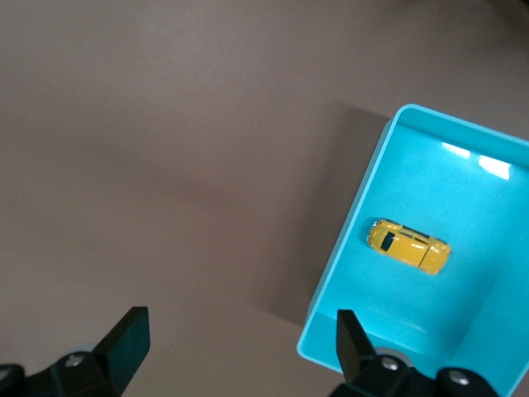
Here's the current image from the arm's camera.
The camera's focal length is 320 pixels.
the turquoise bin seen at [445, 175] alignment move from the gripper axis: 24.8 cm to the right, 6.1 cm up
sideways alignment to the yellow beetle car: 20.7 cm to the right
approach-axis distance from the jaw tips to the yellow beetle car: 24.5 cm
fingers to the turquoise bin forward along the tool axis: 26.0 cm
